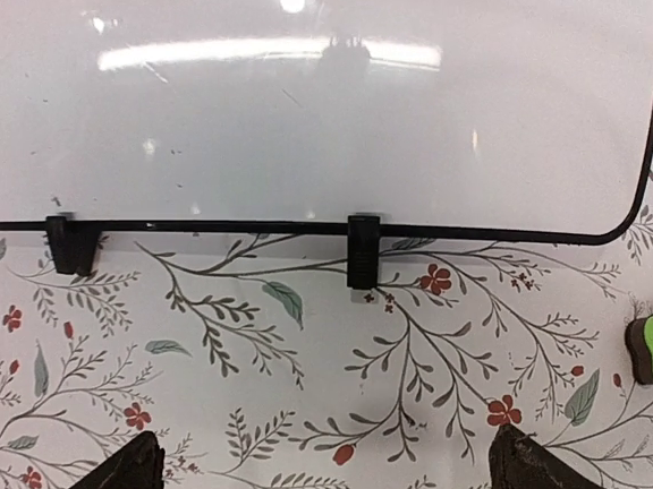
Operator: What's the offset between my fingertips and the whiteboard at pixel <469, 106>, per axis of my own frame in centimeters? A rough figure will do. Tell me briefly.
Robot: The fingertips need to go 5 centimeters right, 8 centimeters up and 8 centimeters forward.
